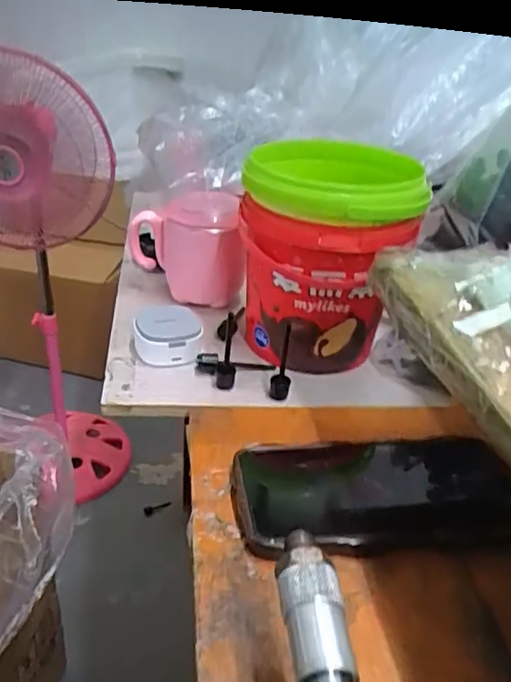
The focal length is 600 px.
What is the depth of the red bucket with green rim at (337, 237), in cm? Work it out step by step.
Opposite edges: (330, 139), (330, 374)
Actual size ≈ 18.7 cm
Apparent size = 374 - 139 = 235 px
Distance from the camera = focal length × actual size / apparent size = 600 × 18.7 / 235 = 47.7 cm
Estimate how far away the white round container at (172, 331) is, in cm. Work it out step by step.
Opposite edges: (132, 334), (202, 334)
Actual size ≈ 5.8 cm
Apparent size = 202 - 132 = 70 px
Distance from the camera = focal length × actual size / apparent size = 600 × 5.8 / 70 = 49.7 cm
